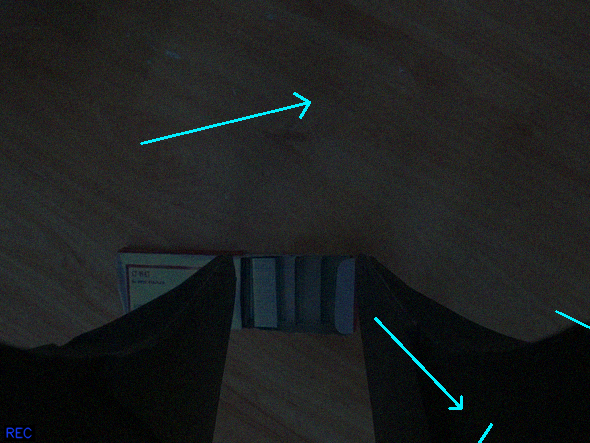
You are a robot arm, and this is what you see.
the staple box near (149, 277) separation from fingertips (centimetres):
9.5
